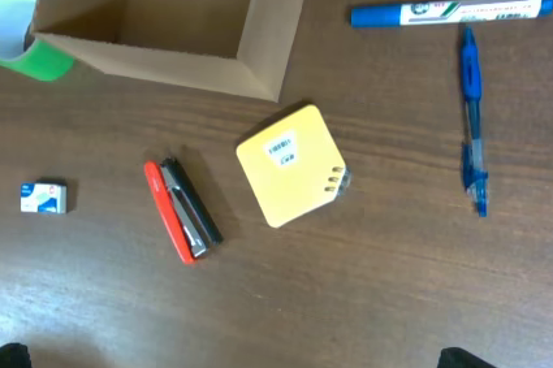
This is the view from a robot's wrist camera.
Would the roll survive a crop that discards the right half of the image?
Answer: yes
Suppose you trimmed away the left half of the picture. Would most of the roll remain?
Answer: no
